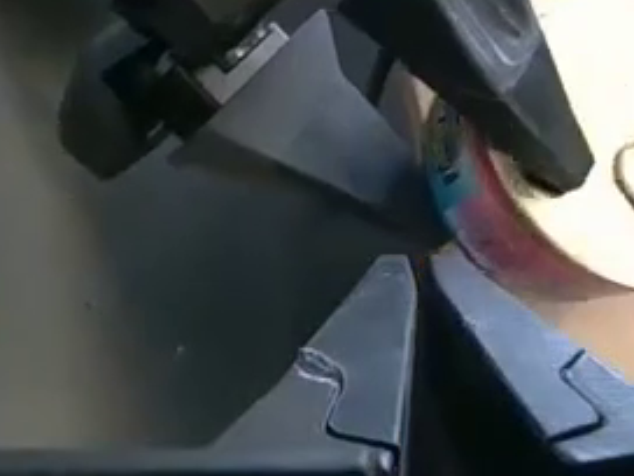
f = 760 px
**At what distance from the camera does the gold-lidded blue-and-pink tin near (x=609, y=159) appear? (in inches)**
Depth: 6.9 in.

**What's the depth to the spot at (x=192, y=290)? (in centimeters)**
The camera is 36.8 cm from the spot at (x=192, y=290).

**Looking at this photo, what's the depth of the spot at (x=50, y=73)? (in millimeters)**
Somewhere near 402 mm.

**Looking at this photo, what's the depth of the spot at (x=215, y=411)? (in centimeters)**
34.9 cm, roughly.

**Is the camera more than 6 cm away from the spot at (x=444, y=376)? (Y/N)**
Y

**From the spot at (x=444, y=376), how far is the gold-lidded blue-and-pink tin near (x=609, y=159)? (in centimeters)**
Best guess: 10.6 cm.

